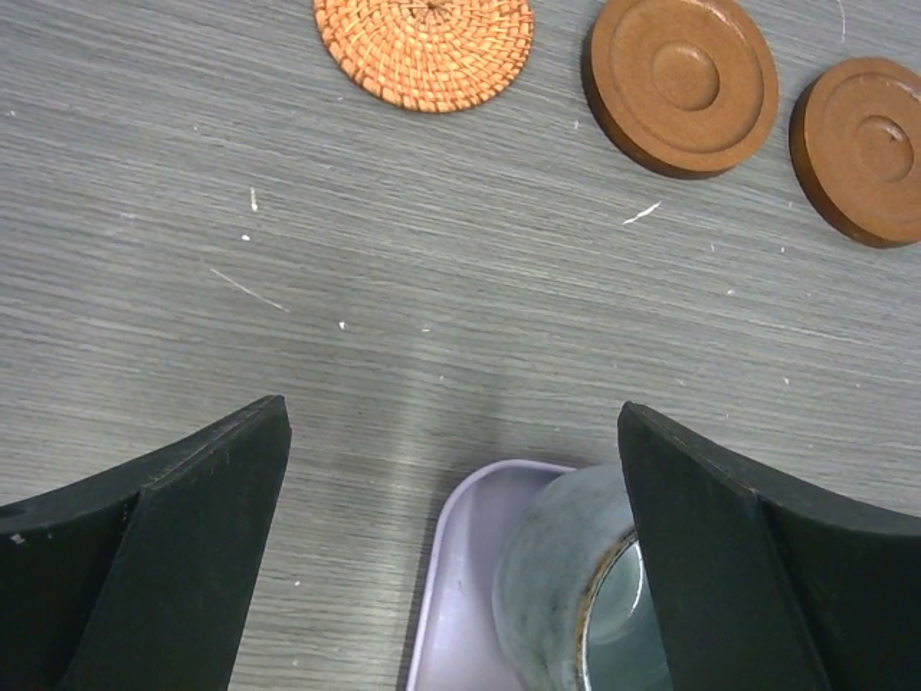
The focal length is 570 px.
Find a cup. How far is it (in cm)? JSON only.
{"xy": [577, 626], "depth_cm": 15.9}
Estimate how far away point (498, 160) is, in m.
0.273
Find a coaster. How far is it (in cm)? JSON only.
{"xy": [433, 56], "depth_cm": 26.7}
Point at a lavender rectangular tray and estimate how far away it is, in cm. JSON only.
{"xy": [455, 654], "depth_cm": 23.2}
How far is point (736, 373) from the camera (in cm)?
28.3
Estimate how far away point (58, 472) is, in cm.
21.4
